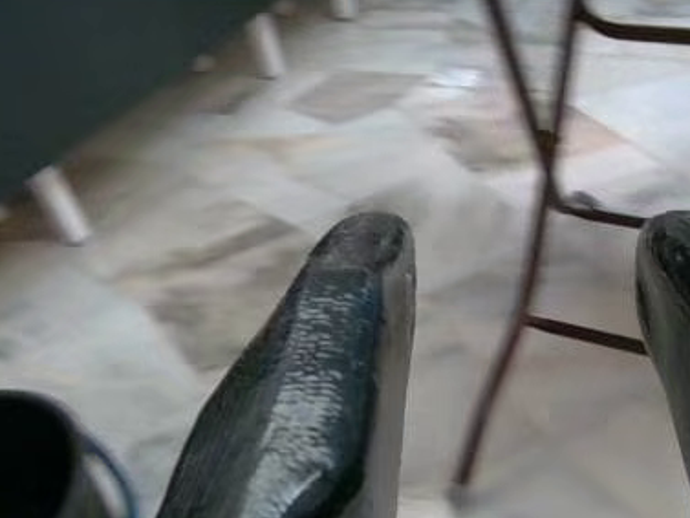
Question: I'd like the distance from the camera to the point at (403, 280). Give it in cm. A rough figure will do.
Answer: Its depth is about 8 centimetres.

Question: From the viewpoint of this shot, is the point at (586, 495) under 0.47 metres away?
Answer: No.

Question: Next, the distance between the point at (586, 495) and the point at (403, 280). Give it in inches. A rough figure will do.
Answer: They're about 34 inches apart.

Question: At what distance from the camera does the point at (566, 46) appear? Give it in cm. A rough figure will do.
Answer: About 82 centimetres.

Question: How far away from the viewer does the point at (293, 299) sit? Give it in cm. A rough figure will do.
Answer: 7 centimetres from the camera.

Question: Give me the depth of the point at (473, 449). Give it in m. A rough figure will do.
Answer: Around 0.85 metres.

